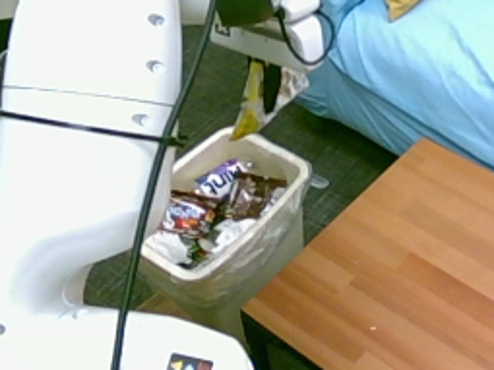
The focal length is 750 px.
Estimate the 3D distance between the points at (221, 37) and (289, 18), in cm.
16.7
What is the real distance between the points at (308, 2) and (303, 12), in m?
0.02
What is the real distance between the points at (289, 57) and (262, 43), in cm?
5.3
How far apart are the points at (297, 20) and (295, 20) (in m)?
0.004
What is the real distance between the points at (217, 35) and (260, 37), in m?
0.09
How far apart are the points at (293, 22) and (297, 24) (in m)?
0.02
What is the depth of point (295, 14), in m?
1.03
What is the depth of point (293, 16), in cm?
103.3
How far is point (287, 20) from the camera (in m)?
1.03
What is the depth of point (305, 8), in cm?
104.8
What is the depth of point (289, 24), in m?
1.03
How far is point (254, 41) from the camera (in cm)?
110.9
